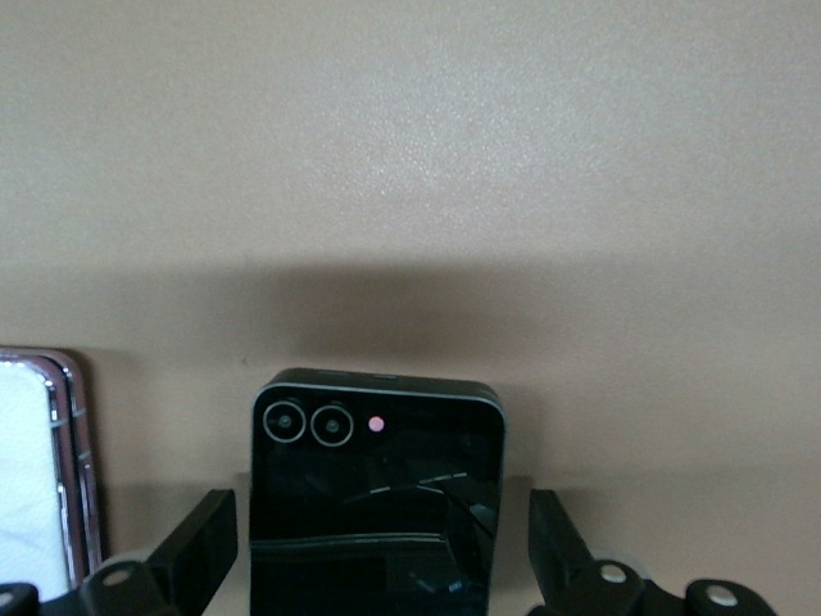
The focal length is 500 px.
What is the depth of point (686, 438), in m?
0.150
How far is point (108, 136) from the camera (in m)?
0.140
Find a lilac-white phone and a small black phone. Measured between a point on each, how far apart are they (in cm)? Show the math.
Lilac-white phone: pixel (37, 476), depth ~ 14.0 cm
Small black phone: pixel (375, 493), depth ~ 13.8 cm
Offset across the image ~ 9.6 cm
Depth offset = 14.0 - 13.8 = 0.2 cm
Distance = sqrt(offset across the image**2 + depth offset**2) = sqrt(9.6**2 + 0.2**2) = 9.6 cm
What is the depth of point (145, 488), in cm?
15.9
